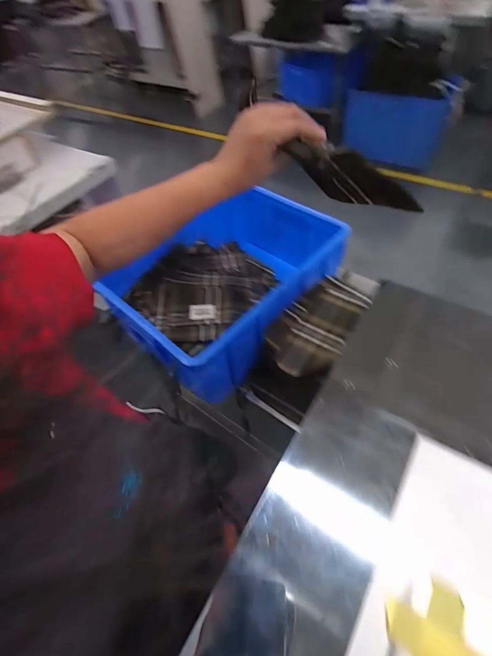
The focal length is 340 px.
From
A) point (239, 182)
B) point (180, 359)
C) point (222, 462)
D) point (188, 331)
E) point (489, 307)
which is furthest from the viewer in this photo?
point (489, 307)

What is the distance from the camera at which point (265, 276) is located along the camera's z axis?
0.995 m

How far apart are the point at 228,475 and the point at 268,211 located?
2.304 ft

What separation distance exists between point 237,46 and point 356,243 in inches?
60.76

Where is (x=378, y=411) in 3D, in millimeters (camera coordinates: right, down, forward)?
(129, 82, 333)

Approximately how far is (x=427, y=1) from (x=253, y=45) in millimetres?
1027

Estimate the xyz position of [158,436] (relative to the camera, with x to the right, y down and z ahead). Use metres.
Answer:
(-0.133, 0.165, 0.522)

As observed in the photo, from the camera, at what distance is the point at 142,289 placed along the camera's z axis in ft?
2.809

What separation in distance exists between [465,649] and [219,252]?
903 mm

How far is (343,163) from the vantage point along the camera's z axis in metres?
0.405

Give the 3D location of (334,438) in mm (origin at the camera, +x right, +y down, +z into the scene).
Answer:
(84, 105, 326)

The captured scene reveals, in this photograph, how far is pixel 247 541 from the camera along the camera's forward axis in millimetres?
276

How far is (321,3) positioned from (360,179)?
233.1 cm

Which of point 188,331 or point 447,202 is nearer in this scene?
point 188,331

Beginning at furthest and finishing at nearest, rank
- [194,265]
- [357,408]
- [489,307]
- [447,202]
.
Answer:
[447,202] > [489,307] > [194,265] > [357,408]

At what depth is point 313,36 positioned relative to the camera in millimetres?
2205

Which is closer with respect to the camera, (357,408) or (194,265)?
(357,408)

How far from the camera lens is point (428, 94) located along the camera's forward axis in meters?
1.922

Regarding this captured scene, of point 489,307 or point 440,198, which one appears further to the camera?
point 440,198

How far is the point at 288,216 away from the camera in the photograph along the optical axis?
92.2 centimetres

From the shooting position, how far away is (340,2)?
1.934m

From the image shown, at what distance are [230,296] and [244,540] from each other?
2.187 feet

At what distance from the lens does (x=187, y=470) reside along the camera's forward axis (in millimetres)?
502
